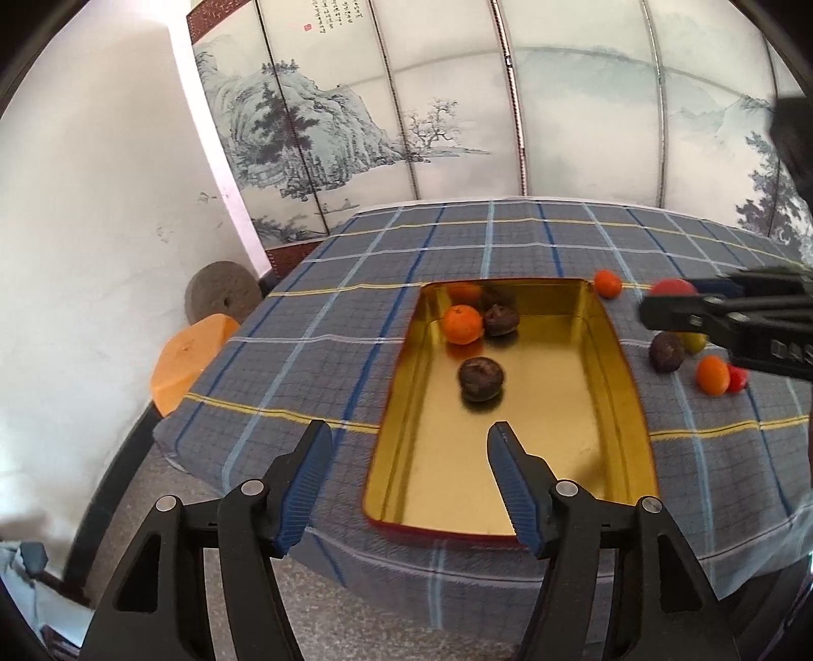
1. narrower than 5cm, the dark brown fruit at (481, 377)? (yes/no)
yes
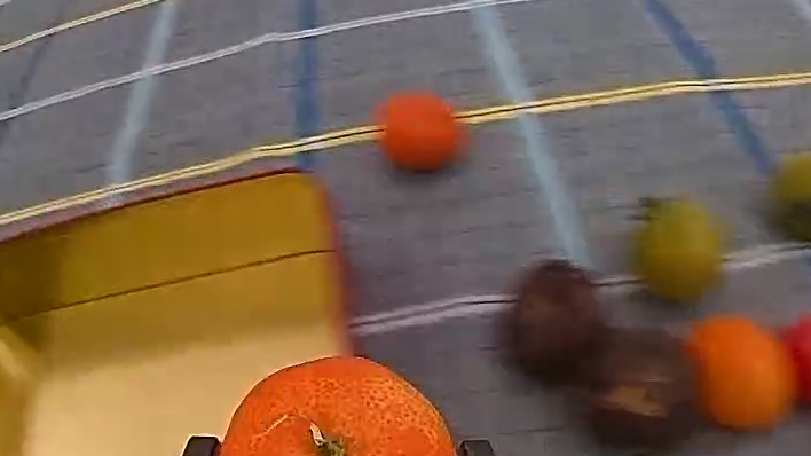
2. narrower than 7cm, the smaller orange fruit at (418, 126)? (yes/no)
yes
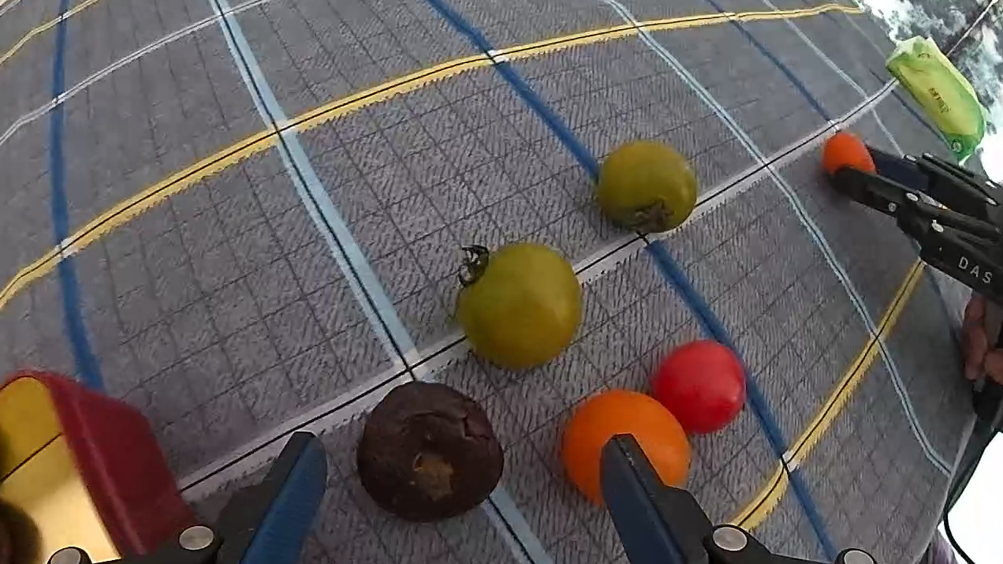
3. narrower than 1cm, the dark brown wrinkled fruit at (430, 453)? (yes/no)
no
